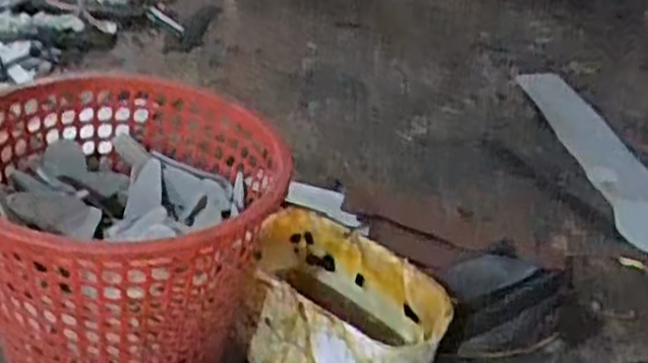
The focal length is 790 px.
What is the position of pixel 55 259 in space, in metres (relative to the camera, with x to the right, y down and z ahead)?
(-0.173, 0.050, 0.501)

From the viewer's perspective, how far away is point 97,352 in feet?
1.852

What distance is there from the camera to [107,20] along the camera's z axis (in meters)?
1.474

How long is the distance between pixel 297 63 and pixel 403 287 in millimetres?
717

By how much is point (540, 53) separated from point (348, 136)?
0.550 metres

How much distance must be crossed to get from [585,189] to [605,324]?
0.265m

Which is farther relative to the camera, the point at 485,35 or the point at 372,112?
the point at 485,35

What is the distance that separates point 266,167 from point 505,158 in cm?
56.7

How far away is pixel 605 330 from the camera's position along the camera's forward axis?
85.9 cm

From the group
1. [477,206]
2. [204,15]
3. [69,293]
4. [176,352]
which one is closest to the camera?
[69,293]

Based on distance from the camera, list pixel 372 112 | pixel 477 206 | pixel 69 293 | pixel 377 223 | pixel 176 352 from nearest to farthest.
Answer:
pixel 69 293, pixel 176 352, pixel 377 223, pixel 477 206, pixel 372 112

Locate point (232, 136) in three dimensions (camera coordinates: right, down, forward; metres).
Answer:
(-0.078, -0.038, 0.670)

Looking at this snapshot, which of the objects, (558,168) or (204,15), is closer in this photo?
(558,168)

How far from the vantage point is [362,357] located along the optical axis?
2.080 feet

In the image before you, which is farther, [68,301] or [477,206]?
[477,206]

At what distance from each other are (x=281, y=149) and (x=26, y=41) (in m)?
0.853

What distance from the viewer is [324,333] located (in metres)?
0.647

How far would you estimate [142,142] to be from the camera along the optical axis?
71.6 cm

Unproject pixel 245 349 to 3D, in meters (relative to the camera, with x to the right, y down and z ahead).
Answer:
(-0.071, 0.153, 0.713)

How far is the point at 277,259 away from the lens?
0.792m

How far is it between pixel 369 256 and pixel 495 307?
0.166 meters

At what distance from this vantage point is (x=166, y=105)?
69.8 centimetres

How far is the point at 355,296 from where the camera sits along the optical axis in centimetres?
75.8
